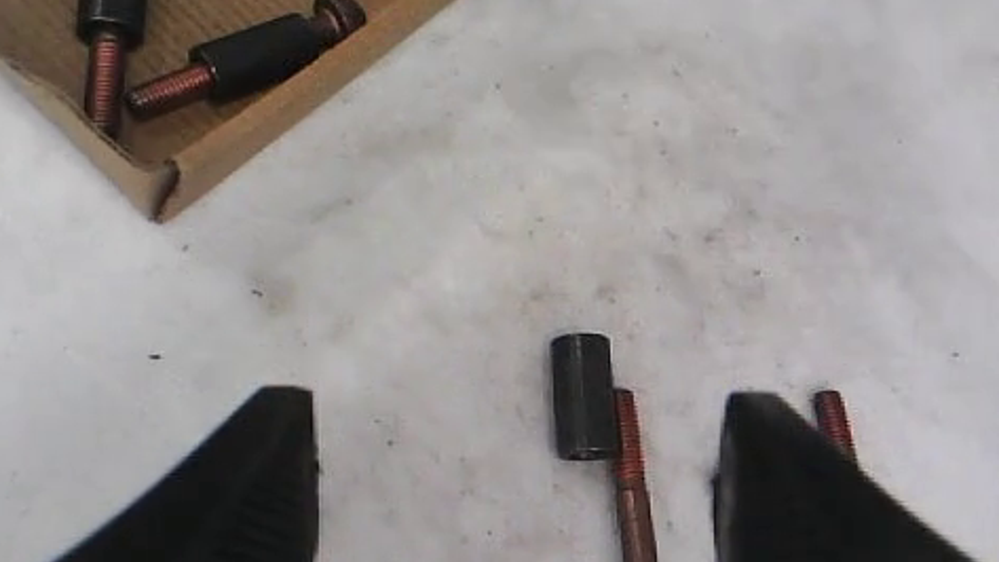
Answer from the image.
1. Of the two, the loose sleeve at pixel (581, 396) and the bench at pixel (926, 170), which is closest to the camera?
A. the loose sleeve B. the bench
A
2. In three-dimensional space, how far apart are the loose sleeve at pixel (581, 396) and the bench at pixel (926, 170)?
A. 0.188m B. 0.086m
A
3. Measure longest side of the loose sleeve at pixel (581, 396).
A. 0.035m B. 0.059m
A
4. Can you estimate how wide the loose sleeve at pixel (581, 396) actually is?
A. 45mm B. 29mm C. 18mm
C
